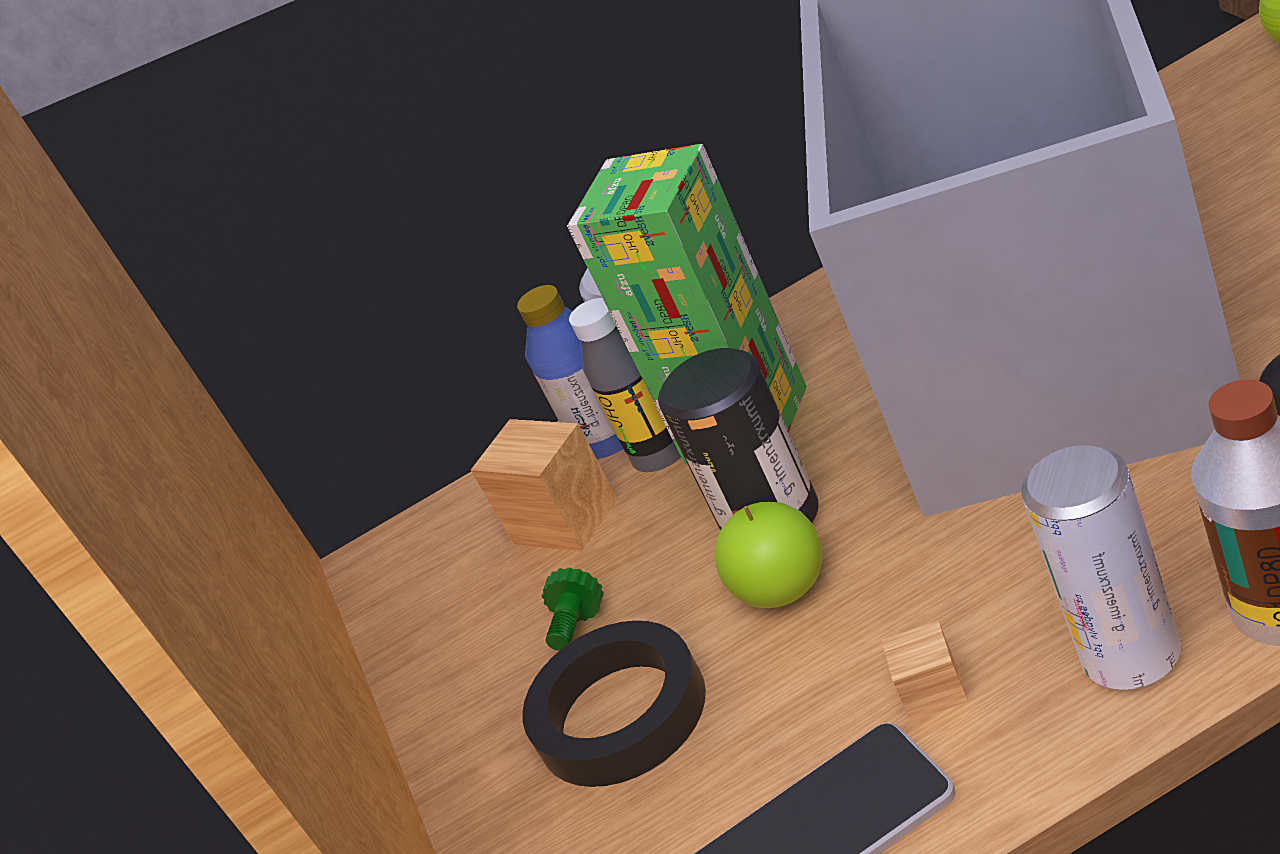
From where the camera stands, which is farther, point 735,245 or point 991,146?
point 991,146

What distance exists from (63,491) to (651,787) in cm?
46.8

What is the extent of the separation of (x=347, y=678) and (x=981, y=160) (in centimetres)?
57.3

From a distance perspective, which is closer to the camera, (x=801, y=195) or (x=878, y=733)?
(x=878, y=733)

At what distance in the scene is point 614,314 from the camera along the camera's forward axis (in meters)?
1.171

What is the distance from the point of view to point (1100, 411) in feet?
3.458

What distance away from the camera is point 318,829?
755 millimetres

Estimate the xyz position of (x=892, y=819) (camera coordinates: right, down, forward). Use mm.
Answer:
(131, 203, 930)

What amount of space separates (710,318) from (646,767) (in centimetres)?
29.1

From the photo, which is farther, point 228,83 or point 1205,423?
point 228,83

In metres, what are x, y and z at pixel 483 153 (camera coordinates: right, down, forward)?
(-0.282, -0.492, 3.231)

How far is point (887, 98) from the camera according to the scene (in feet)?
4.114

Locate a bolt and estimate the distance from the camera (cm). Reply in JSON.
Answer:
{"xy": [569, 603], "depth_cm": 113.9}

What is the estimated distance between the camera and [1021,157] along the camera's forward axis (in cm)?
96.4

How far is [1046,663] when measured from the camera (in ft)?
3.223

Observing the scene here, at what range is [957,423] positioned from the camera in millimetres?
1065

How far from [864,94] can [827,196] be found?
0.268 meters

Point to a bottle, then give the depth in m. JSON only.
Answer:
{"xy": [621, 389], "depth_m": 1.212}

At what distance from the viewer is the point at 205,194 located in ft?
11.773
